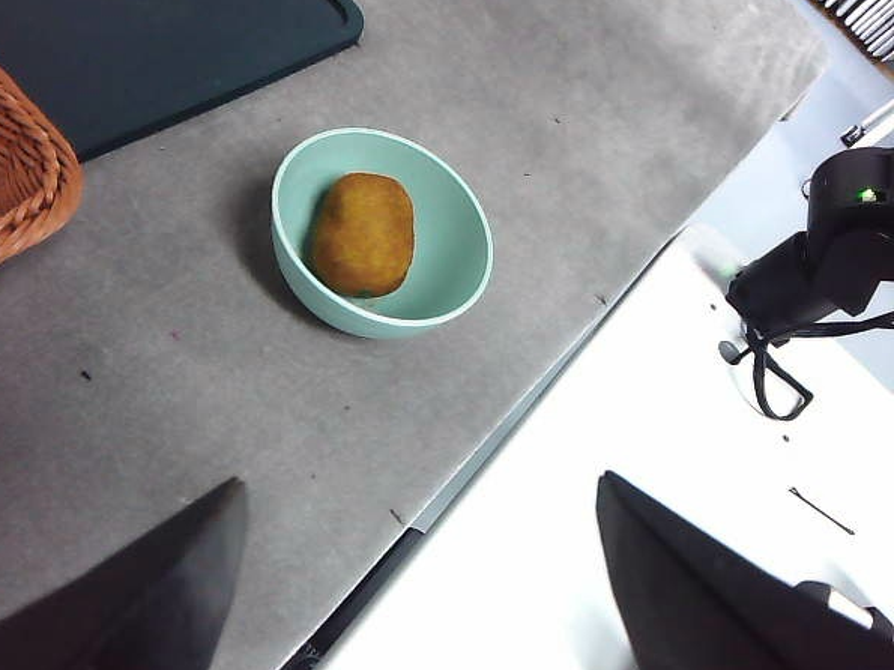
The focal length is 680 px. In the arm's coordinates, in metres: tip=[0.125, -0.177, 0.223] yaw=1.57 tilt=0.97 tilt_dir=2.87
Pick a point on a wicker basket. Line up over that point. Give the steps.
Wicker basket: at (8, 178)
Where the gripper would land: (249, 649)
Offset right in the picture ≈ -0.131 m
Offset up in the picture ≈ 0.170 m
Picture right, in the arm's axes = (cos(yaw), sin(yaw)) = (cos(1.57), sin(1.57)) = (0.001, 1.000)
Picture up, in the arm's axes = (-sin(yaw), cos(yaw)) = (-1.000, 0.001)
Move = offset right × picture right + offset up × picture up = -0.131 × (0.001, 1.000) + 0.170 × (-1.000, 0.001) = (-0.170, -0.131) m
New position = tip + move = (0.125, -0.177) + (-0.170, -0.131) = (-0.045, -0.308) m
Distance to move = √((-0.170)² + (-0.131)²) = 0.215 m
Already lined up (within 0.02 m)? 0.215 ≥ 0.02, so no
